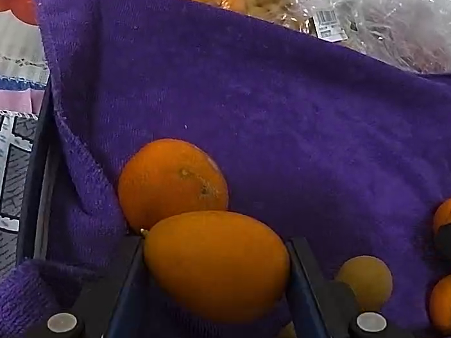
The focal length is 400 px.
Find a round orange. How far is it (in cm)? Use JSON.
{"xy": [172, 181], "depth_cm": 13.4}
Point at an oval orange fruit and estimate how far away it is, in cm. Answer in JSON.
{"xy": [216, 267], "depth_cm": 10.0}
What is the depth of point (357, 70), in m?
0.27
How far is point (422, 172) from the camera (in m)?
0.25
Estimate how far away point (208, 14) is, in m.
0.22
